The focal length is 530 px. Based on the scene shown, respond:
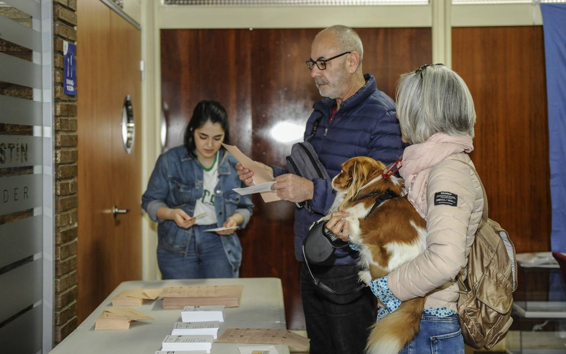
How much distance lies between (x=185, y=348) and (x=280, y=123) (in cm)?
249

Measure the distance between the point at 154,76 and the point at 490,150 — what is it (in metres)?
2.52

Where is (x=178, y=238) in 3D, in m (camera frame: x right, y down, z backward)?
(-0.59, 0.35, -2.97)

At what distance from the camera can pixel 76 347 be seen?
1666mm

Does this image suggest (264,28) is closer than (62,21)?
No

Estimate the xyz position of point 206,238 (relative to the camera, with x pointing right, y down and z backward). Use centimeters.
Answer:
(-43, 35, -301)

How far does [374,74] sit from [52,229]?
8.21 feet

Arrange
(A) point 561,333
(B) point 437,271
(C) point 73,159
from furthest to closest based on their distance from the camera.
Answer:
(A) point 561,333 → (C) point 73,159 → (B) point 437,271

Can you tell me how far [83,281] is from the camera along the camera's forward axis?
2.73 meters

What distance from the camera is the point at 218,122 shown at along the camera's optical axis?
3100 mm

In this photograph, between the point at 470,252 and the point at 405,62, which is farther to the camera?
the point at 405,62

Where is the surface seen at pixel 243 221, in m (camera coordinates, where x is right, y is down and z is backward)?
(-0.23, 0.26, -3.11)

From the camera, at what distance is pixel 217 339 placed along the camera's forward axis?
1723mm

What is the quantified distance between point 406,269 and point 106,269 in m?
2.15

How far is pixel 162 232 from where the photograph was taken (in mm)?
3061

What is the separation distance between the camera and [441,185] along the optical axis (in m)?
1.41

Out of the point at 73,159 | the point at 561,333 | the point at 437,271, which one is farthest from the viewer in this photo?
the point at 561,333

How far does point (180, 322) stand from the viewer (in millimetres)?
1858

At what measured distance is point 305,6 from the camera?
382cm

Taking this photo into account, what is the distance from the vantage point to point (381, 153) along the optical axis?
7.02 ft

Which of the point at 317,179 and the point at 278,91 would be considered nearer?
the point at 317,179

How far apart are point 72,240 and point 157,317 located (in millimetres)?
862

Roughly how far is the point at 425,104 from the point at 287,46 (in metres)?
2.50
